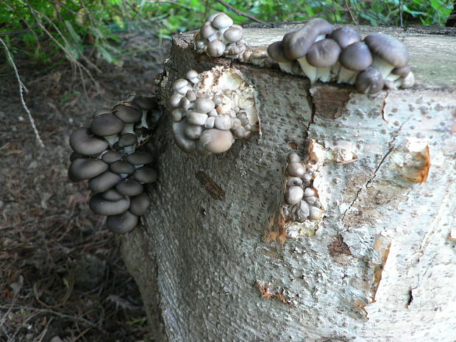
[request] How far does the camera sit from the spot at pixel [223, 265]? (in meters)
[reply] 1.034 m
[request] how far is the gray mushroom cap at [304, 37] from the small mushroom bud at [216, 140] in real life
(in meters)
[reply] 0.184 m
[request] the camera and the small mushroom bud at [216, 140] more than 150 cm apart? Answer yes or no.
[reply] No
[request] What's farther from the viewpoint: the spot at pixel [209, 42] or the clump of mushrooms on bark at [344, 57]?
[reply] The spot at pixel [209, 42]
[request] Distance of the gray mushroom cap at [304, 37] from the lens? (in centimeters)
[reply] 77.2 cm
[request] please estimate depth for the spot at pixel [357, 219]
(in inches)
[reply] 34.3 in
